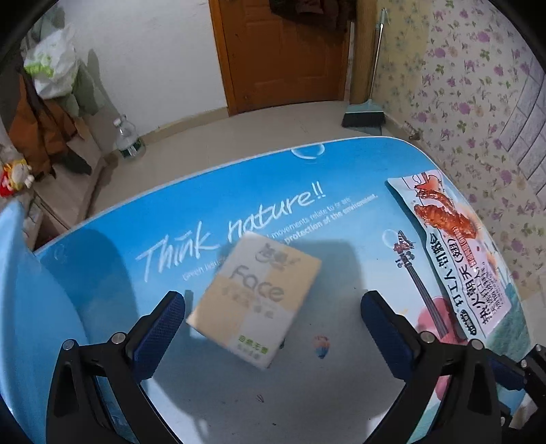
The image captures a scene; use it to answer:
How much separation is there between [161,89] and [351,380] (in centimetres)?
147.6

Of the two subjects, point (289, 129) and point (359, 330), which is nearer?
point (359, 330)

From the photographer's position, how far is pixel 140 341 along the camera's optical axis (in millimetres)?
62

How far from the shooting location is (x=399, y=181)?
0.511ft

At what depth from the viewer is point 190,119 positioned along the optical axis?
3.893ft

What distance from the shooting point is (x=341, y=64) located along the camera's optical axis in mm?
1091

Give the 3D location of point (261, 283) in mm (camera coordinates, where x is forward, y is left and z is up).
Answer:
(100, 6, -26)

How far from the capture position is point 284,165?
180 mm

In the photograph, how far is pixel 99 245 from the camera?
14.5 cm

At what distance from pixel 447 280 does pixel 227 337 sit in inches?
5.68

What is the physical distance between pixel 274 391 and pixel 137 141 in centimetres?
147.1

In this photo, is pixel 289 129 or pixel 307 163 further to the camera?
pixel 289 129

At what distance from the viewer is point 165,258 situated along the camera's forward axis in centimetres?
13.5

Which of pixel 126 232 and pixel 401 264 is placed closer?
pixel 401 264

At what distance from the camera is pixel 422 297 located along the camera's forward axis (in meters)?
0.107

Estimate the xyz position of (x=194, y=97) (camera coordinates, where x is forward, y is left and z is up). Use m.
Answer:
(1.079, 0.501, 0.859)

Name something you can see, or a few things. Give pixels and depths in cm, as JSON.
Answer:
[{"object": "square yellow-and-white Face tissue pack", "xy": [254, 301], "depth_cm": 9.5}]

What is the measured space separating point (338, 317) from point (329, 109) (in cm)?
152.4
